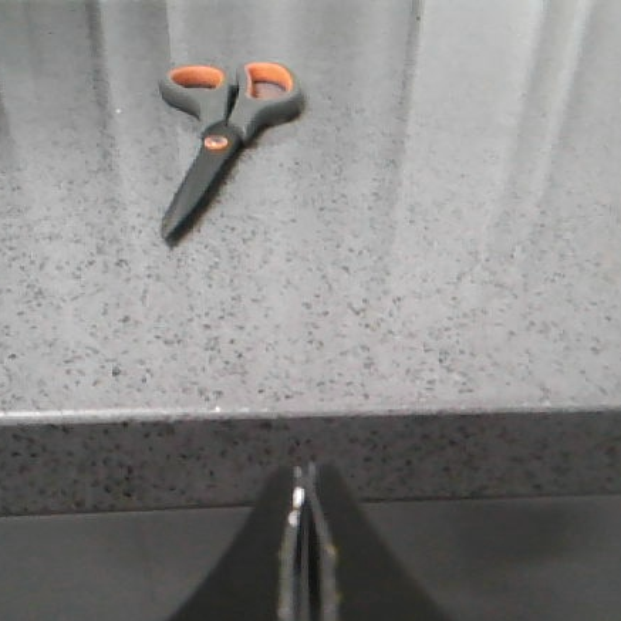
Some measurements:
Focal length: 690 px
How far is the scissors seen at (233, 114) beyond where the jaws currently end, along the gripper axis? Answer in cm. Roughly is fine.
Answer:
~27 cm
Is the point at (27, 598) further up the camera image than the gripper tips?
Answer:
No
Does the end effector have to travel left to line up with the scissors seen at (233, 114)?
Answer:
Yes
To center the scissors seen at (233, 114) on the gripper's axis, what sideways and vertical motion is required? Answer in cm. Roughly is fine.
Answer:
3 cm to the left, then 5 cm up
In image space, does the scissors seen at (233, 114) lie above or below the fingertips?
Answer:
Above
